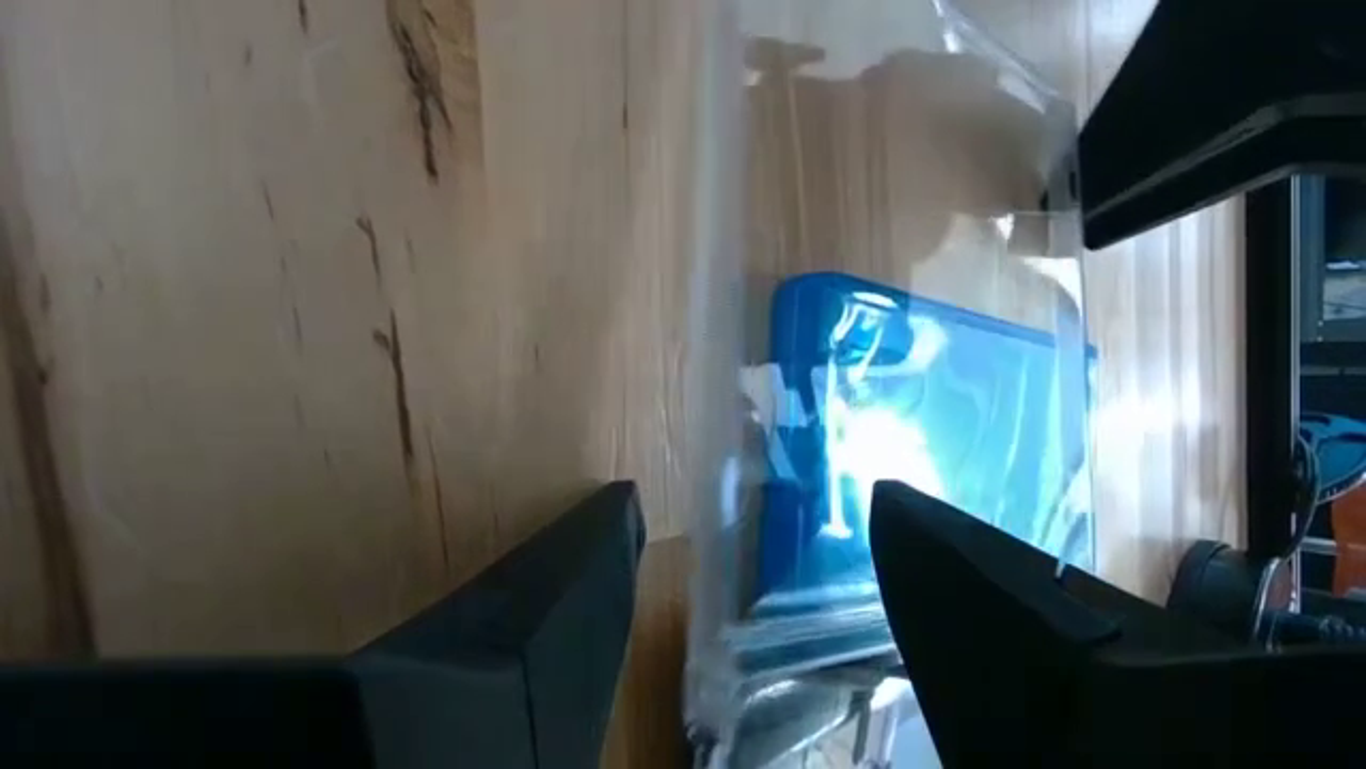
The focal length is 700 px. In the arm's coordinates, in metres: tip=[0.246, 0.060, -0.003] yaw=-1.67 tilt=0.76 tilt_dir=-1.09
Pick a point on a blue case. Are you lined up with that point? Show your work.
Blue case: pixel (927, 383)
Spot straight below the gripper: (726, 498)
Error right in the picture ~ 0.055 m
Error up in the picture ~ 0.021 m
Picture right, in the arm's axes = (cos(yaw), sin(yaw)) = (cos(-1.67), sin(-1.67)) = (-0.099, -0.995)
Picture up, in the arm's axes = (-sin(yaw), cos(yaw)) = (0.995, -0.099)
Move = error right * picture right + error up * picture up = 0.055 * (-0.099, -0.995) + 0.021 * (0.995, -0.099) = (0.015, -0.057) m
Target = tip + move = (0.246, 0.060) + (0.015, -0.057) = (0.261, 0.003) m
Length of the move = sqrt(0.015**2 + (-0.057)**2) = 0.059 m
Lined up (within 0.02 m)? 0.059 >= 0.02, so no
